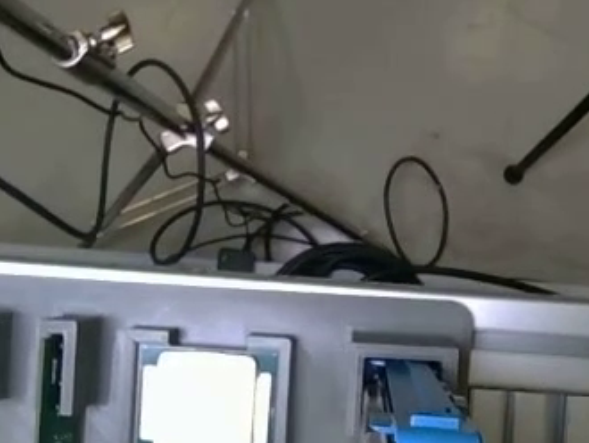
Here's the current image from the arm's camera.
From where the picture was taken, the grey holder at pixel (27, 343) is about 29.1 centimetres away.
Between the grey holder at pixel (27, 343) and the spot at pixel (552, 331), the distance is 21.2 centimetres.
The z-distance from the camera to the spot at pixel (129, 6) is 119.8 centimetres.
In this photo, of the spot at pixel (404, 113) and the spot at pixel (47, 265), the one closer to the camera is the spot at pixel (47, 265).
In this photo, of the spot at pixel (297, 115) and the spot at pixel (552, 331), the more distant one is the spot at pixel (297, 115).
